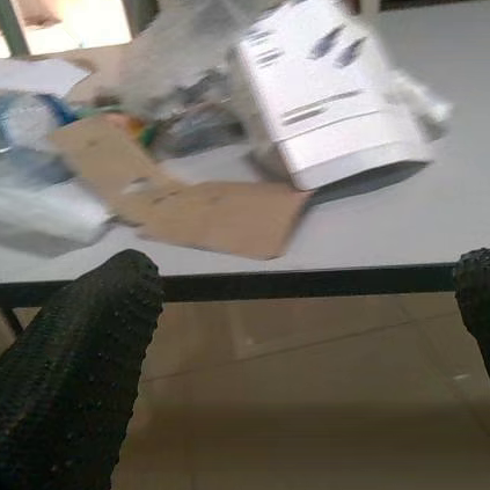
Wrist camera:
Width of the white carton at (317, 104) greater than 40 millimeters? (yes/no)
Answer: yes
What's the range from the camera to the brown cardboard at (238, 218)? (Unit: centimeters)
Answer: 24.5 centimeters
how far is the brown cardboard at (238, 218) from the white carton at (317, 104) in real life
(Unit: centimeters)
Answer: 7.8 centimeters
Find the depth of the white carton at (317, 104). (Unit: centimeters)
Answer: 26.1 centimeters
